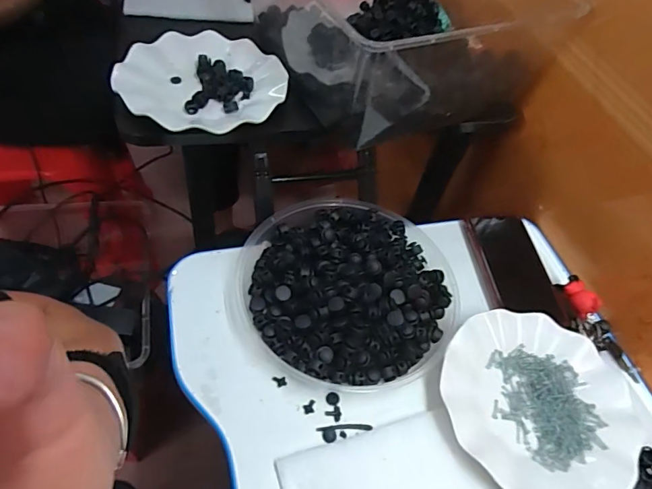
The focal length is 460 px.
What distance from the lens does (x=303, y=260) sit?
501 millimetres

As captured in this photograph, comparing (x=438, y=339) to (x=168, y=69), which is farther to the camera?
(x=168, y=69)

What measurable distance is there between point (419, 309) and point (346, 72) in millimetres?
309

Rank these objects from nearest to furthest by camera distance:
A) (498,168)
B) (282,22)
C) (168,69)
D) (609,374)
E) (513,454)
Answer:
(513,454) < (609,374) < (168,69) < (282,22) < (498,168)

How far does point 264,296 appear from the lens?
0.479 metres

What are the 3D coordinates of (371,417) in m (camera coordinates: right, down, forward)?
(0.043, 0.164, 0.433)

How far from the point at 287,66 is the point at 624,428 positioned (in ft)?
1.749

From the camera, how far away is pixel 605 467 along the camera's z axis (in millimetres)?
409

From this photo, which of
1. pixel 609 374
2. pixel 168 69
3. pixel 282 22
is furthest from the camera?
pixel 282 22

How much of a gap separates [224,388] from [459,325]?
246 mm

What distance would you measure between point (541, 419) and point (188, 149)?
2.783 feet

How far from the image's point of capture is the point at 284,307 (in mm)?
468

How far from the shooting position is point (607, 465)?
410mm

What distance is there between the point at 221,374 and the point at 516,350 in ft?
1.003

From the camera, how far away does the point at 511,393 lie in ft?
1.498

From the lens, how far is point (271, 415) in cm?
42.7

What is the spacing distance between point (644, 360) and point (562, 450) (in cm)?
16.5

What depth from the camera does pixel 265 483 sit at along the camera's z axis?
39.1 cm

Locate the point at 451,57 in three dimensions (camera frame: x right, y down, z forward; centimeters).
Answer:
(17.6, -26.1, 63.7)

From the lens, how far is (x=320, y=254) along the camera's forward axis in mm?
491

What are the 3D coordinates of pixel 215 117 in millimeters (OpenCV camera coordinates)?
(-125, -144, 515)

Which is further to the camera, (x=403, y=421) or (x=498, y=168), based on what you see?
(x=498, y=168)

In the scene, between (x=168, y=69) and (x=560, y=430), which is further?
(x=168, y=69)
